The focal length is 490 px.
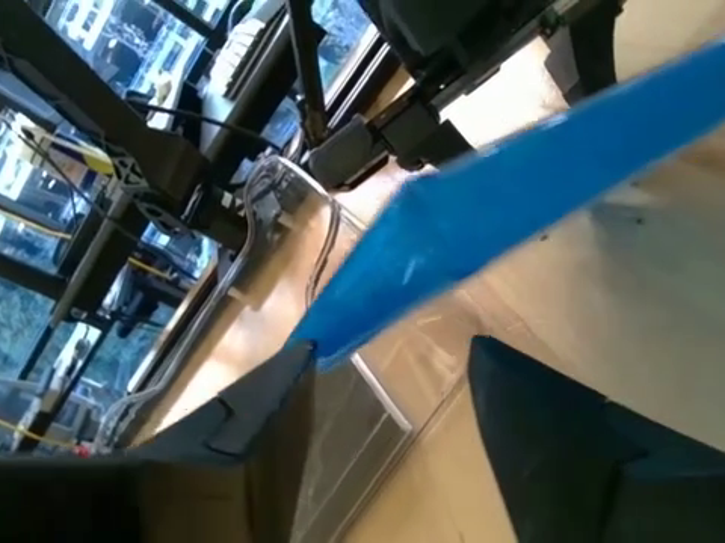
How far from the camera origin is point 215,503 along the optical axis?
50 mm

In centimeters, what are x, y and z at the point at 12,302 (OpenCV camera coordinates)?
(-245.9, 21.8, 327.4)

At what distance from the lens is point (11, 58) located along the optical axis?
1.194ft

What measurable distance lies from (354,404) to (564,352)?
14.5 centimetres

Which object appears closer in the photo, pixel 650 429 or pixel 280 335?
pixel 650 429

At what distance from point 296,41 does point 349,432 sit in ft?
1.212

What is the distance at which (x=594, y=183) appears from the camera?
10.8 cm

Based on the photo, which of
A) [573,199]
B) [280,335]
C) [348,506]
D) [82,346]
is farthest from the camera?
[82,346]

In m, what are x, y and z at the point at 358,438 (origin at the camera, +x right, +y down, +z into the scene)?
(-0.003, 0.102, 0.298)

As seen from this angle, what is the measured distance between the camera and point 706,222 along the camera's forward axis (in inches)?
7.84

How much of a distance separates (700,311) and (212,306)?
1.737 ft

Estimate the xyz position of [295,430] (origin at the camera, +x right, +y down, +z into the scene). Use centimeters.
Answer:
(-1.2, 2.8, 8.4)

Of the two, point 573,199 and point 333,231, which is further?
point 333,231

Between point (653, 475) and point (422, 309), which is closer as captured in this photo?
point (653, 475)

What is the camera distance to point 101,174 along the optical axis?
118.1cm

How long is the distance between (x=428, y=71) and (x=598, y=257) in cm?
11.5

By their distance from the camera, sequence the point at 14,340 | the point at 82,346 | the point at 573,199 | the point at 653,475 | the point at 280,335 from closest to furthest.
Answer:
the point at 653,475 < the point at 573,199 < the point at 280,335 < the point at 82,346 < the point at 14,340

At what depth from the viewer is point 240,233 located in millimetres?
563

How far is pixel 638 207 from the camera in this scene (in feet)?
0.739

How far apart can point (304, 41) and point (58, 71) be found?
22.0cm

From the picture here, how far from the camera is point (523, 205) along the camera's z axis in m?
0.103

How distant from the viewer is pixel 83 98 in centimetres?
40.8

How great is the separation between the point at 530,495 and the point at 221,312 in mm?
568
